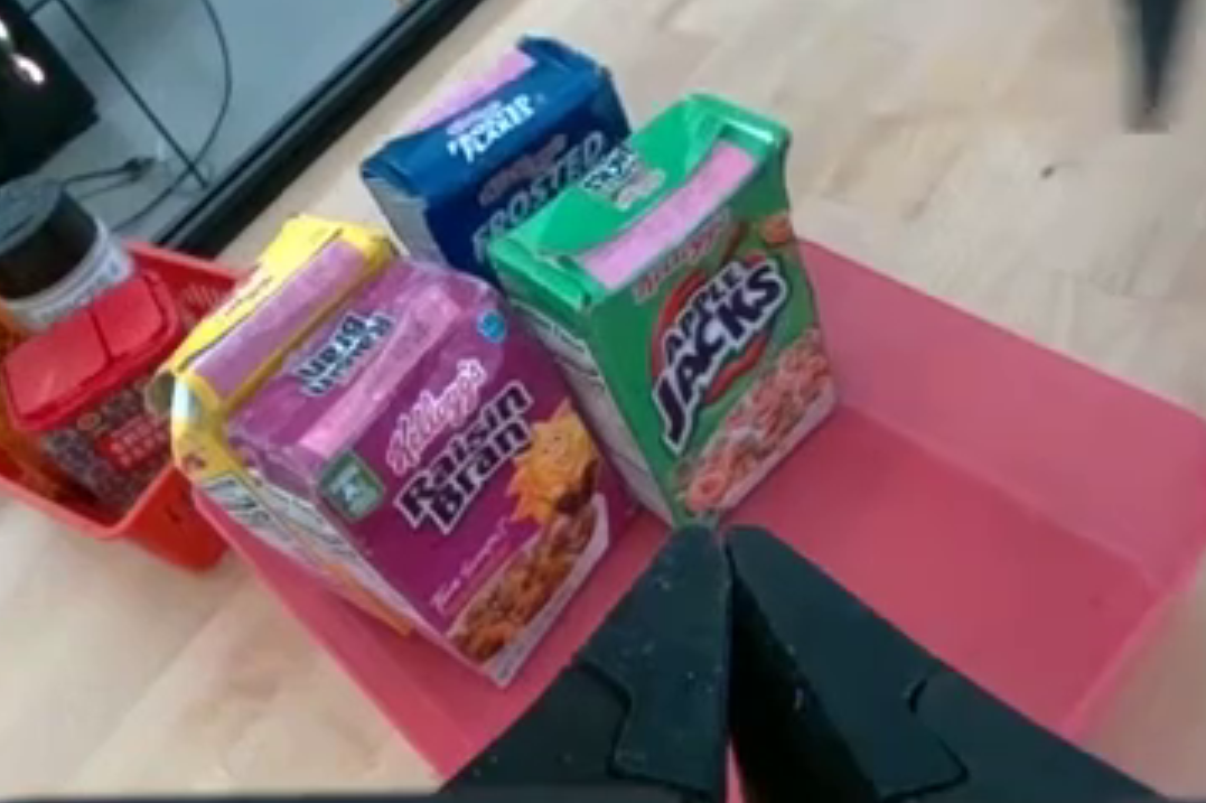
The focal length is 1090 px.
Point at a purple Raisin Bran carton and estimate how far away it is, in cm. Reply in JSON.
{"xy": [414, 435], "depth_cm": 27.4}
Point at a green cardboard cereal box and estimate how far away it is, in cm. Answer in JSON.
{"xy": [653, 273], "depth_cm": 27.9}
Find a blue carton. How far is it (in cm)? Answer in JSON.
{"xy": [519, 129], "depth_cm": 33.5}
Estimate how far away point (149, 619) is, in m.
0.408
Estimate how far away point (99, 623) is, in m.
0.413
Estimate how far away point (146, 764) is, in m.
0.368
